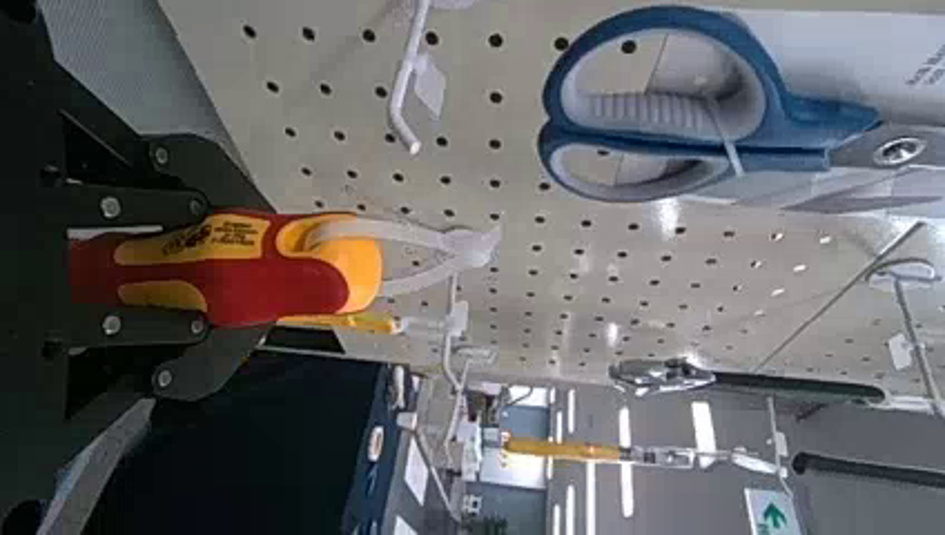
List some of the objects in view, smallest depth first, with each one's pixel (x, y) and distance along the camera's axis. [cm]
- blue-handled scissors: [770, 128], 13.1 cm
- white metal hook: [408, 63], 15.2 cm

